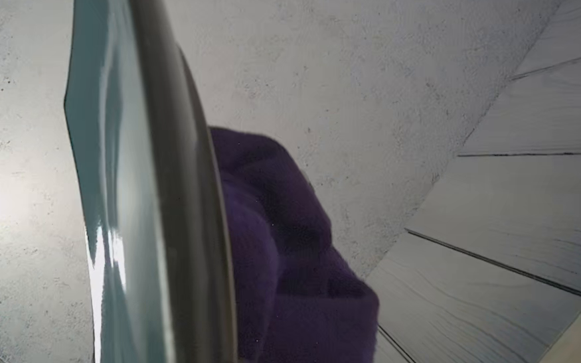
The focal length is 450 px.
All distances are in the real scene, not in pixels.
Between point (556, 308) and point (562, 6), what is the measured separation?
38.7 cm

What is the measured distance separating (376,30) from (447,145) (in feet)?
0.590

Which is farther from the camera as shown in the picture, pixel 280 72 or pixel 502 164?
pixel 502 164

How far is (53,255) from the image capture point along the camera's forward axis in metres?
0.624

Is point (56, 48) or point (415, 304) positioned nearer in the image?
point (56, 48)

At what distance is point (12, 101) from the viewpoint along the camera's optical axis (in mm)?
573

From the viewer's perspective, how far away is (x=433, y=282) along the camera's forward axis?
2.375 feet

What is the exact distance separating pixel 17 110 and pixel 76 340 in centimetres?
33.6

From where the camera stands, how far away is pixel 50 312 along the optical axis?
25.17 inches

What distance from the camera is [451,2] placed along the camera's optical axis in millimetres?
661

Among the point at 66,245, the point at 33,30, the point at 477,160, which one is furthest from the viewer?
the point at 477,160

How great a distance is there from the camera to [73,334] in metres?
0.651

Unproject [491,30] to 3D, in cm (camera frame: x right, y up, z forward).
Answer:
(26.5, 19.8, 67.6)

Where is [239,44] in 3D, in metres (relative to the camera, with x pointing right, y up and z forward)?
(-0.074, 0.181, 0.620)

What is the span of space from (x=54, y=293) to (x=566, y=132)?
0.760m

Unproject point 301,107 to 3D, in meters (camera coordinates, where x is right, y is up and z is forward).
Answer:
(0.010, 0.099, 0.650)

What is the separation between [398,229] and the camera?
70.3cm

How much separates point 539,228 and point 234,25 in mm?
499

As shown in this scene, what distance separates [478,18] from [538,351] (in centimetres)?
43.9

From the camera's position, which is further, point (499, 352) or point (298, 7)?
point (499, 352)

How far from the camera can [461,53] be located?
2.216ft

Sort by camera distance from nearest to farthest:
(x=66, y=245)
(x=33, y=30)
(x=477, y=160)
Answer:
(x=33, y=30), (x=66, y=245), (x=477, y=160)

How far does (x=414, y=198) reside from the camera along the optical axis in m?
0.699
